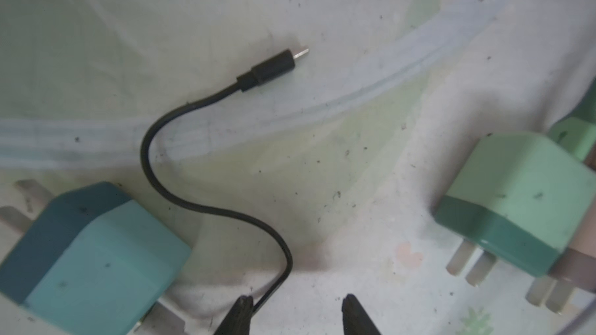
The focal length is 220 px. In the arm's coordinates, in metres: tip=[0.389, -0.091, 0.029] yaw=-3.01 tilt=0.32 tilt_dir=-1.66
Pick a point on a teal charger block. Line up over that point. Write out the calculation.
Teal charger block: pixel (96, 259)
Where the gripper would land: (293, 286)
Gap right in the picture ~ -0.067 m
Gap up in the picture ~ 0.030 m
Picture right, in the arm's axes = (cos(yaw), sin(yaw)) = (cos(-3.01), sin(-3.01)) = (-0.991, -0.131)
Picture up, in the arm's axes = (-sin(yaw), cos(yaw)) = (0.131, -0.991)
Move = gap right * picture right + gap up * picture up = -0.067 * (-0.991, -0.131) + 0.030 * (0.131, -0.991) = (0.070, -0.021) m
New position = tip + move = (0.389, -0.091) + (0.070, -0.021) = (0.459, -0.112) m
Length of the move = sqrt(0.070**2 + (-0.021)**2) = 0.073 m
Lined up before moving (within 0.02 m)? 0.073 >= 0.02, so no
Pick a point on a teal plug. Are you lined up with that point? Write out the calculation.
Teal plug: pixel (514, 203)
Where the gripper would land: (293, 286)
Gap right in the picture ~ 0.082 m
Gap up in the picture ~ 0.045 m
Picture right, in the arm's axes = (cos(yaw), sin(yaw)) = (cos(-3.01), sin(-3.01)) = (-0.991, -0.131)
Picture up, in the arm's axes = (-sin(yaw), cos(yaw)) = (0.131, -0.991)
Move = gap right * picture right + gap up * picture up = 0.082 * (-0.991, -0.131) + 0.045 * (0.131, -0.991) = (-0.075, -0.055) m
New position = tip + move = (0.389, -0.091) + (-0.075, -0.055) = (0.314, -0.146) m
Length of the move = sqrt((-0.075)**2 + (-0.055)**2) = 0.093 m
Lined up (within 0.02 m)? 0.093 >= 0.02, so no
